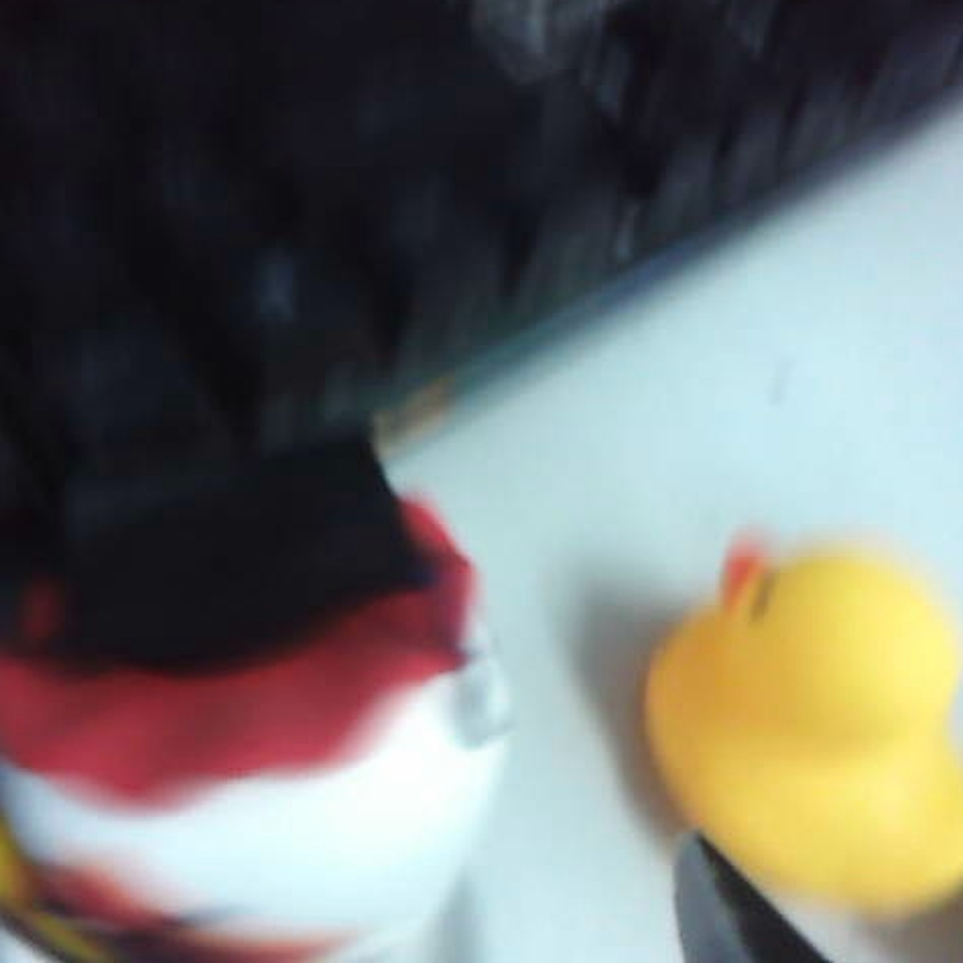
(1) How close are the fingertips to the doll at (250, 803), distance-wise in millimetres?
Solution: roughly 12 millimetres
